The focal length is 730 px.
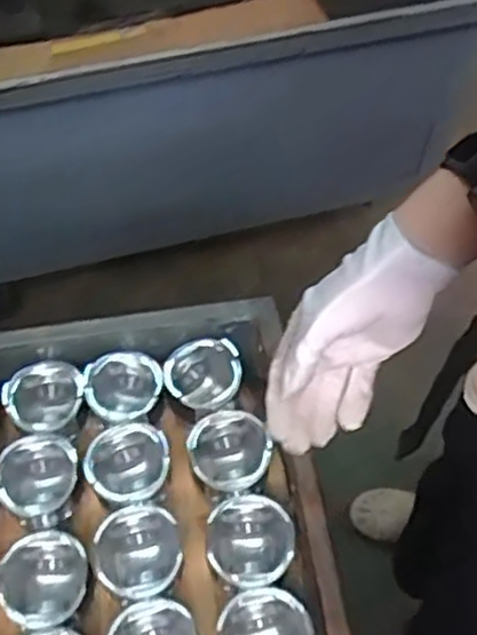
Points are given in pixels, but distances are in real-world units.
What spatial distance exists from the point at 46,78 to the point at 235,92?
0.305 m

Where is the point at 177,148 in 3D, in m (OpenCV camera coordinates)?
(-0.104, -0.290, 1.224)

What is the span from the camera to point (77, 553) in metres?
0.725

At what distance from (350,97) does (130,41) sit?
29.03 inches

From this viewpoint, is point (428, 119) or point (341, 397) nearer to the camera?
point (341, 397)

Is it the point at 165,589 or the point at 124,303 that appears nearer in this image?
the point at 165,589

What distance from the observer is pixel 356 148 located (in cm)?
136.6

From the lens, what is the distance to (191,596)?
0.729 m

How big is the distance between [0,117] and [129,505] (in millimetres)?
618

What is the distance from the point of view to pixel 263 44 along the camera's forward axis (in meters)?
1.075

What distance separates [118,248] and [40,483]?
689 mm

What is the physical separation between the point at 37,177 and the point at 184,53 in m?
0.340

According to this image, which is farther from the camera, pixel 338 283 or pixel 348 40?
pixel 348 40

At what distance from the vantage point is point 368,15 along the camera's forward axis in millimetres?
1101

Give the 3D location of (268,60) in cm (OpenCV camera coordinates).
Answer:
(4.7, -40.0, 110.5)

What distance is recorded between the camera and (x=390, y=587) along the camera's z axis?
1200mm

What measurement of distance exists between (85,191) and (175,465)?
0.614 meters

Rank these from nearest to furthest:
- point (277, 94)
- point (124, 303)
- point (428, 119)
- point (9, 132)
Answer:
point (9, 132)
point (277, 94)
point (428, 119)
point (124, 303)

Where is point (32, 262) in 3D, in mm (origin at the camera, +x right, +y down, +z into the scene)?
(-395, -105, 1375)

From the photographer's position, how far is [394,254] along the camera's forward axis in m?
0.455

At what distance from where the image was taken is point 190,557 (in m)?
0.756

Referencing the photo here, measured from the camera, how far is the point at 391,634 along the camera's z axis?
1.169m

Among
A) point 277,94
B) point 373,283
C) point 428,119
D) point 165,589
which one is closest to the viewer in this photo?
point 373,283
